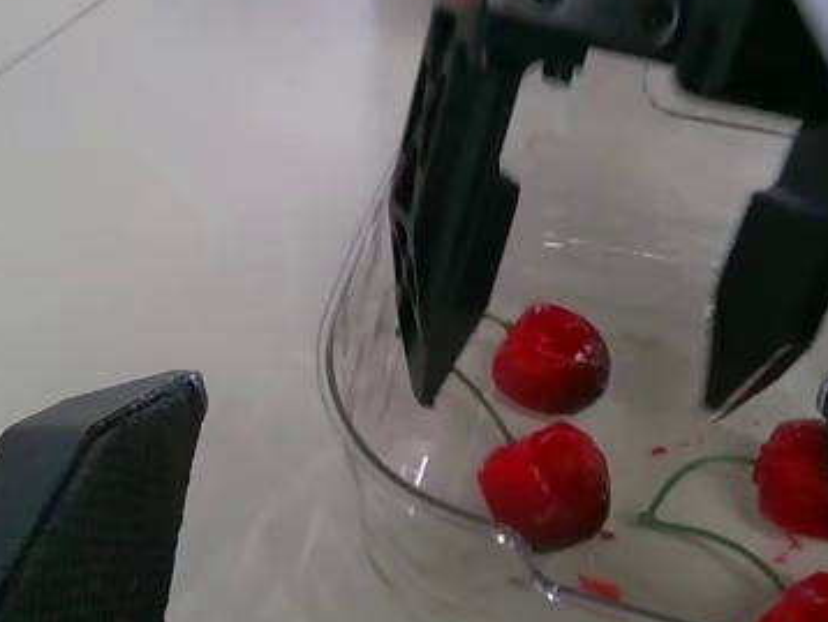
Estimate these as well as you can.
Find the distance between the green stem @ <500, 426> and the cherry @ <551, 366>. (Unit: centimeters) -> About 2.4 centimeters apart.
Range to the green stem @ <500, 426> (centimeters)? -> About 24.4 centimeters.
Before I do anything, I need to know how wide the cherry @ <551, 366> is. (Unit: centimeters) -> I'd estimate 2.8 centimeters.
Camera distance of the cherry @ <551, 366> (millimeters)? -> The cherry @ <551, 366> sits about 232 millimeters away.
